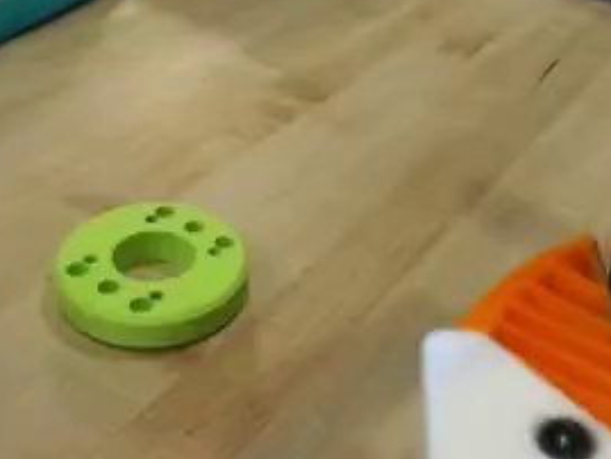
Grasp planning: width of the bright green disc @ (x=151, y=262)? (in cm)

About 8cm across.

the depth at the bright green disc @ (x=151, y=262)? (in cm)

Close to 41cm.

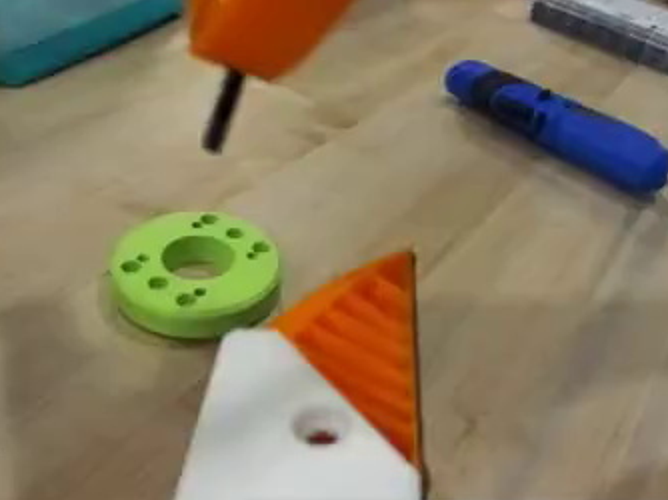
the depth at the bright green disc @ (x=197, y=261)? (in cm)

Close to 41cm.

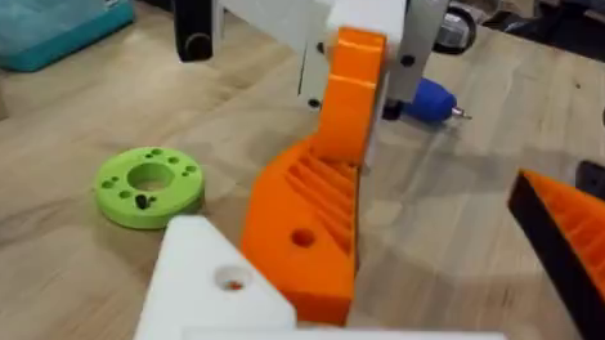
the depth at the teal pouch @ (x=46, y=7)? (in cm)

Close to 54cm.

